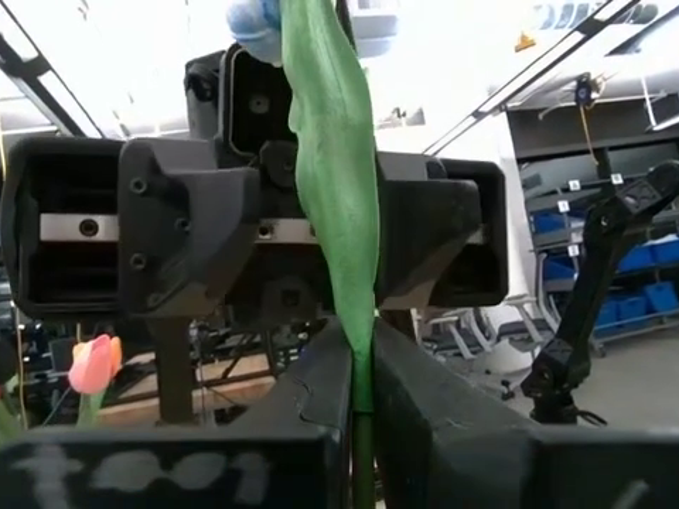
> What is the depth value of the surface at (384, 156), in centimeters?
16.8
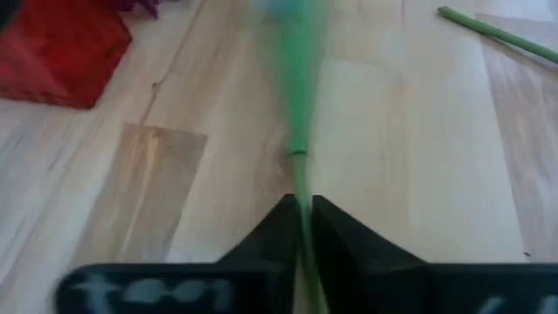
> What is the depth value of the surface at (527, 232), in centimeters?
9.4
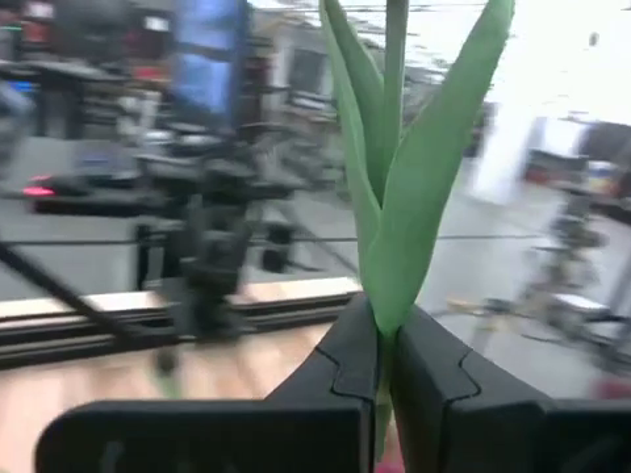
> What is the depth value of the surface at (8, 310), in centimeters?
69.0
